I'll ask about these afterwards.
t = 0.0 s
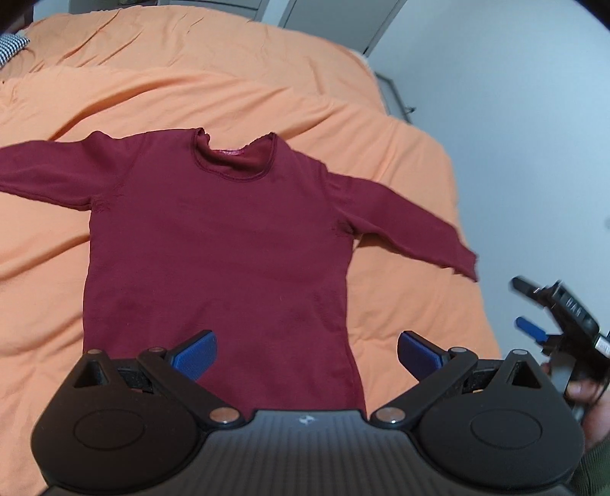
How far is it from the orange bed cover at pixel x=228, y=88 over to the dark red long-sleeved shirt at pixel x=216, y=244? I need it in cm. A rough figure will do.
39
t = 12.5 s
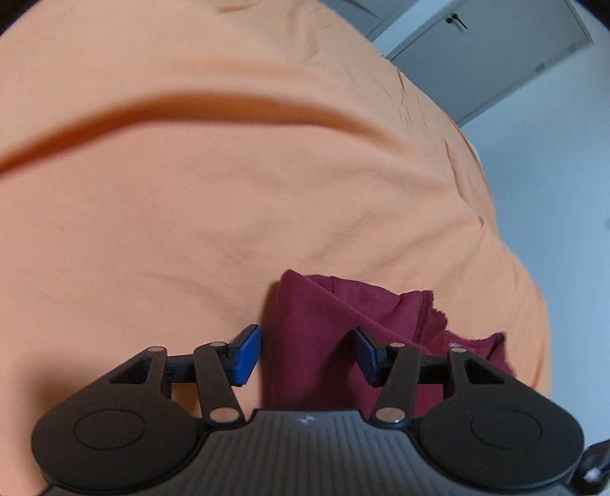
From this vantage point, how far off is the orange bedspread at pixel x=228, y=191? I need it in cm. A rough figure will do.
15
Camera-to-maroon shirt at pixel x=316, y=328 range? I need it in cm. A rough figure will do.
13
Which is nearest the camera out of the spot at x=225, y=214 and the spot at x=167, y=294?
spot at x=167, y=294
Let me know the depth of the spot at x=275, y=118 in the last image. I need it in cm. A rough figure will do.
20
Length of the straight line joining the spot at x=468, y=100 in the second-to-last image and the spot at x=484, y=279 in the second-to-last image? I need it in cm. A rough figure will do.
110
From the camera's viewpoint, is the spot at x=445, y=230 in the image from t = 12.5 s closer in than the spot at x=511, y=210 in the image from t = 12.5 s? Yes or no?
Yes.
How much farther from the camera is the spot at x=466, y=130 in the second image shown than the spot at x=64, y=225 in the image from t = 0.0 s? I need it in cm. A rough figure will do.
160
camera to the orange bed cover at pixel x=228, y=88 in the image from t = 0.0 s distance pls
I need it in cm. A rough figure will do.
53
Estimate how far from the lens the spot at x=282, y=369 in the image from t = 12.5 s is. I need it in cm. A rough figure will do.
12
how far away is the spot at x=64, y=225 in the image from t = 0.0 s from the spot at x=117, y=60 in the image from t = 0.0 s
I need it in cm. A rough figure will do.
75
